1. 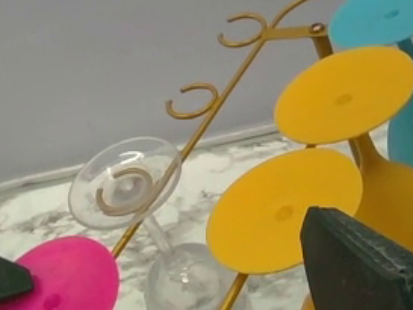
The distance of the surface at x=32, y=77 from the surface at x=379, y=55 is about 25.0 inches.
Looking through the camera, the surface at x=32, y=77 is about 33.5 inches away.
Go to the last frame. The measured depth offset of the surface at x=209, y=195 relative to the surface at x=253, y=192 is 20.5 inches.
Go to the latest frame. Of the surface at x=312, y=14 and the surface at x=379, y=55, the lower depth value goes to the surface at x=379, y=55.
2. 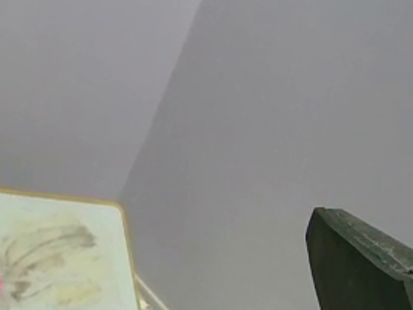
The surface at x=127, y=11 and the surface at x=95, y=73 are 4.6 inches apart.
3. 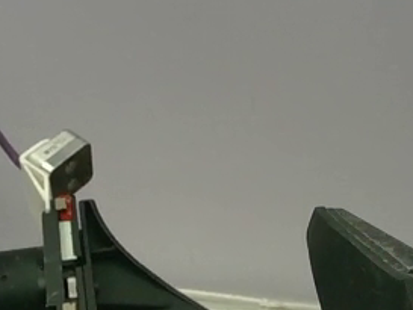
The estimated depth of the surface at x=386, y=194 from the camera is 30.6 inches.
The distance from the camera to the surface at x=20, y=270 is 13.7 inches.
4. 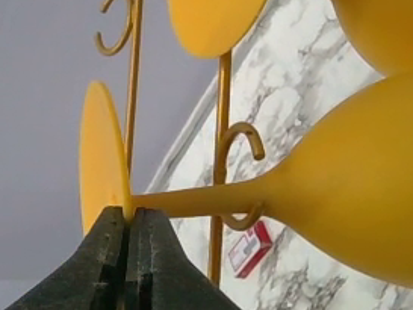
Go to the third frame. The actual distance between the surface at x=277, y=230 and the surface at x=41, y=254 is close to 21.3 inches.
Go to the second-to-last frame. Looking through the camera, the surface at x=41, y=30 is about 31.6 inches away.
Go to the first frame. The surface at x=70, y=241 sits 12.1 inches from the camera.
